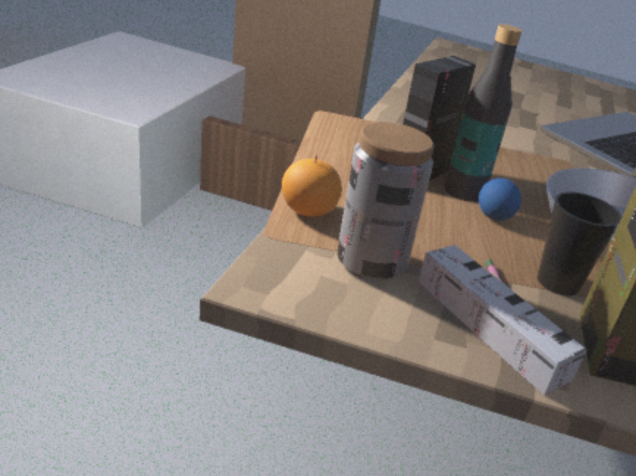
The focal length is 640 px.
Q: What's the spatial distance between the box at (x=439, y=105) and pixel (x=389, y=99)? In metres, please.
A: 0.362m.
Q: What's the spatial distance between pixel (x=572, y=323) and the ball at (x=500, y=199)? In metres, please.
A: 0.206m.
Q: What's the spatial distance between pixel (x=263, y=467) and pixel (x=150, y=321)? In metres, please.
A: 0.556m.
